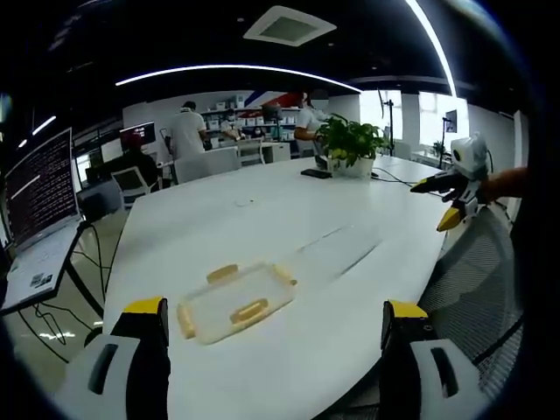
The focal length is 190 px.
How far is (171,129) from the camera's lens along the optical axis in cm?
220.2

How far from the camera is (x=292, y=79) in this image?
506.5cm

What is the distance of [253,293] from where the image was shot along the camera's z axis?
0.289 meters

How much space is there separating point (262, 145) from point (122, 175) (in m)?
2.618

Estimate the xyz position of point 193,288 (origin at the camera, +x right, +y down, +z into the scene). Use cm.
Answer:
(-15.3, 13.1, 29.7)

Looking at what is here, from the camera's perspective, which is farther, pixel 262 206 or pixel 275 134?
pixel 275 134

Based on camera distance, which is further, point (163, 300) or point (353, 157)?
point (353, 157)

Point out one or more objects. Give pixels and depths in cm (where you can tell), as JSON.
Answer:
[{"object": "white table", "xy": [262, 219], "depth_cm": 53.3}, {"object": "potted plant", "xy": [348, 145], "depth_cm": 81.5}, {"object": "container", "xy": [234, 302], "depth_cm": 27.1}, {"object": "laptop", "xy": [38, 200]}]

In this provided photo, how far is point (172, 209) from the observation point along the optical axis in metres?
0.655

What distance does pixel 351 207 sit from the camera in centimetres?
56.8

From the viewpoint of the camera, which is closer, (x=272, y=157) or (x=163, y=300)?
(x=163, y=300)

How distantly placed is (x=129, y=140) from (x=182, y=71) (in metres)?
3.644

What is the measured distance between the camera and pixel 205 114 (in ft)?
16.082

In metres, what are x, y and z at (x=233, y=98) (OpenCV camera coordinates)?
(-1.509, -4.069, 5.293)

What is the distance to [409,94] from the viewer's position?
3631mm

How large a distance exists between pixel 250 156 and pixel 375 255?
3356mm

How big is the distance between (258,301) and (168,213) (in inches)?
22.13

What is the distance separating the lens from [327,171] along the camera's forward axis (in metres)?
0.943
